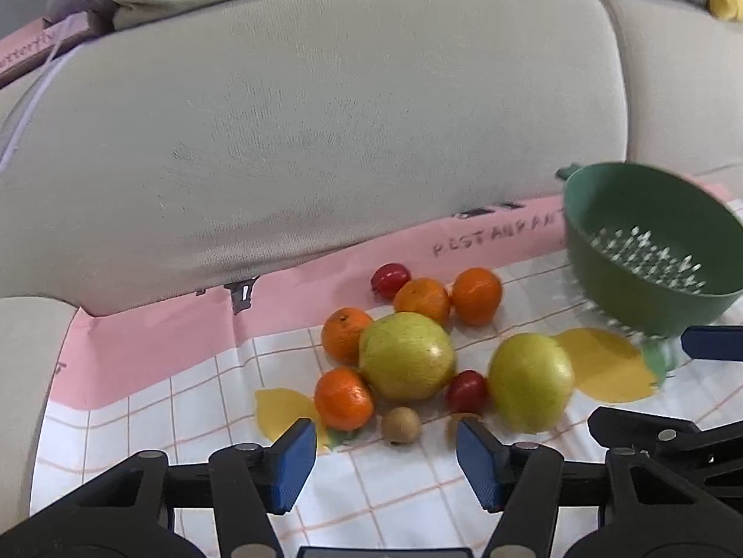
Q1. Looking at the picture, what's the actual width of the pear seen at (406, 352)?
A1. approx. 6.7 cm

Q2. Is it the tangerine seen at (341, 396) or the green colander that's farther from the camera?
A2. the green colander

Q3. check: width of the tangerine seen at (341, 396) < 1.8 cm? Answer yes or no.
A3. no

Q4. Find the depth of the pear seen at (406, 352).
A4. approx. 29.3 cm

